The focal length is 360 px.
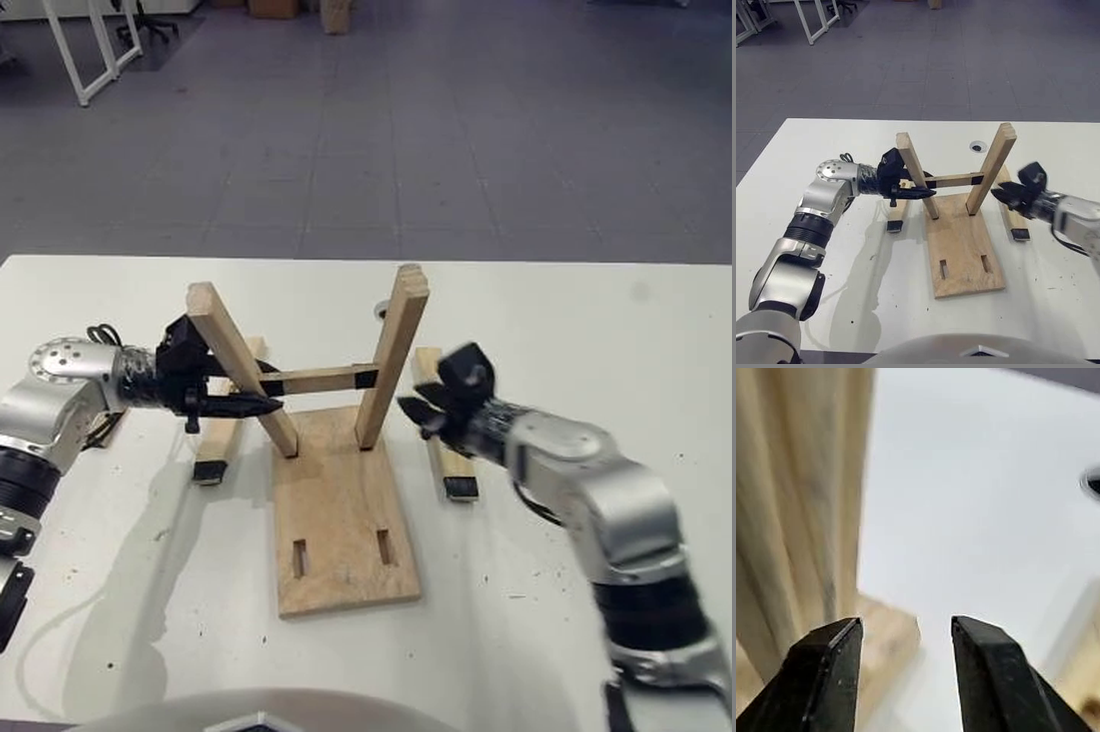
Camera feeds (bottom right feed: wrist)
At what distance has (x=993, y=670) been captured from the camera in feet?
0.21

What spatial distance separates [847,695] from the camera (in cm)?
7.6

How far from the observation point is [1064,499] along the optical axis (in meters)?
0.28

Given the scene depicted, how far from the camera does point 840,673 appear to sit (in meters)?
0.07

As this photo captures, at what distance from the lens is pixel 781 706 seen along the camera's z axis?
5.9 cm

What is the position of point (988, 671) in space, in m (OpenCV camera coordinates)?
(0.013, 0.023, 0.066)

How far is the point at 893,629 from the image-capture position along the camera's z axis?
0.570 feet

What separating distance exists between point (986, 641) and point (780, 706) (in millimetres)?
42

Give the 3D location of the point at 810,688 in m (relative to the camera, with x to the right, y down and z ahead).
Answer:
(-0.019, 0.025, 0.062)

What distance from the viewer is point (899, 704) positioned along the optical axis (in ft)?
0.54

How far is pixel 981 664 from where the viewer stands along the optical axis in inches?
2.69

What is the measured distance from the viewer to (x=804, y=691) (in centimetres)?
6.2

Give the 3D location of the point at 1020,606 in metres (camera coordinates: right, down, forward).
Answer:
(0.060, 0.033, 0.208)
